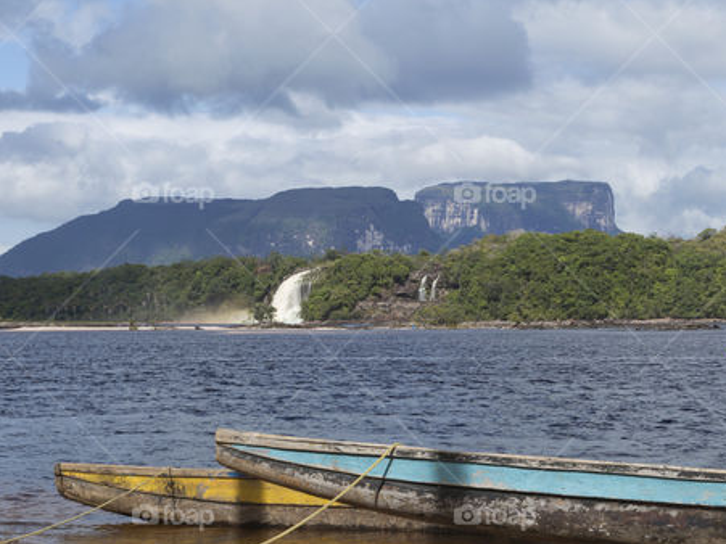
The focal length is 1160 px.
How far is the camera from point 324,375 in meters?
73.0

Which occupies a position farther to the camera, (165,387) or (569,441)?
(165,387)

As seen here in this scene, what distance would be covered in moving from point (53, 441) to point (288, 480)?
59.5ft

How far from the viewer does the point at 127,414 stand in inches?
1715

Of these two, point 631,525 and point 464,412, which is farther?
point 464,412

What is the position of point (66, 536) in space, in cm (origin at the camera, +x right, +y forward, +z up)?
(-455, 1860, -410)

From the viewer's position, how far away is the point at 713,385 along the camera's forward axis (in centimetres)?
5562

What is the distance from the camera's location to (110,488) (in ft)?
62.4

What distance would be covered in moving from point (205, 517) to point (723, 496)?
8.17 metres

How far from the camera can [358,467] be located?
16936mm

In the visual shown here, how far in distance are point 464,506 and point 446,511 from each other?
0.29 meters

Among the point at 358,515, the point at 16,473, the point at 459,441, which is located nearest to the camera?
the point at 358,515

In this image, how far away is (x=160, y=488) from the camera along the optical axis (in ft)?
61.9

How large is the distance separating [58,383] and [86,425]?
27.4 meters

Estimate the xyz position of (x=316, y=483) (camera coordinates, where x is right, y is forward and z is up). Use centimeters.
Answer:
(-66, 1712, -308)

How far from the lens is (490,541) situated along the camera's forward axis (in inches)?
677

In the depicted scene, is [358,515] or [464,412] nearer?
[358,515]

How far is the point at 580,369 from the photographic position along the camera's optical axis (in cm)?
7527

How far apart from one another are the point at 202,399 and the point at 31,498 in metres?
28.1

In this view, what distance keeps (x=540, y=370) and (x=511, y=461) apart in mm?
58718

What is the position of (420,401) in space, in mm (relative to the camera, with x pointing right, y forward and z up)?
(2491, 49240, -5494)

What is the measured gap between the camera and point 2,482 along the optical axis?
25780mm

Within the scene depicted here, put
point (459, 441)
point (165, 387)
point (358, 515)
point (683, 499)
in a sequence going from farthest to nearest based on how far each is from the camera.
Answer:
point (165, 387) > point (459, 441) > point (358, 515) > point (683, 499)
